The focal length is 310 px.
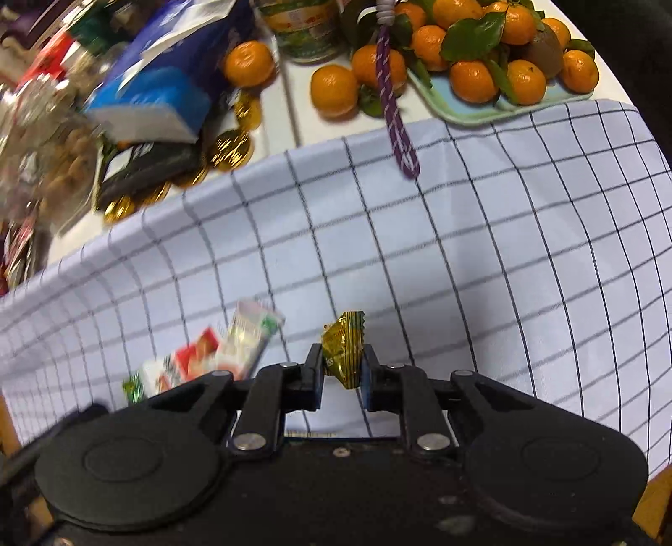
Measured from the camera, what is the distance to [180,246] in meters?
0.222

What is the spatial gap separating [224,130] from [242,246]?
0.346 feet

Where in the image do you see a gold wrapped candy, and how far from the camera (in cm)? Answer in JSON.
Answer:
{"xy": [345, 349], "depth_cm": 13.3}

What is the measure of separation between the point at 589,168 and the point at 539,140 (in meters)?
0.052

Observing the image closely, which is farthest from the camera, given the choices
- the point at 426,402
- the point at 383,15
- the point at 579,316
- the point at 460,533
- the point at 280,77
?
the point at 280,77

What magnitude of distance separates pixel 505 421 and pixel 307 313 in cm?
16.5

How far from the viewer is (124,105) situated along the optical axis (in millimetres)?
165

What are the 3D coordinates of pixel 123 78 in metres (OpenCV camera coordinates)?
(-0.168, -0.151, 0.159)

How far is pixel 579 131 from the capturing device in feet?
0.631

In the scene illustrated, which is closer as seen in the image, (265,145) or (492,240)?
(492,240)

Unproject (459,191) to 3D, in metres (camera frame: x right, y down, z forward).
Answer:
(0.081, -0.059, 0.203)

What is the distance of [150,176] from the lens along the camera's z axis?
0.729 ft

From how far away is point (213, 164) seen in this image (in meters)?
0.228

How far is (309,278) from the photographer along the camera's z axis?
0.703 feet

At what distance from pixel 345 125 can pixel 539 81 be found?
16.4 centimetres

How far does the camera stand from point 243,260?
0.224 m

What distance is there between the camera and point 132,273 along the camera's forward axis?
0.746 feet
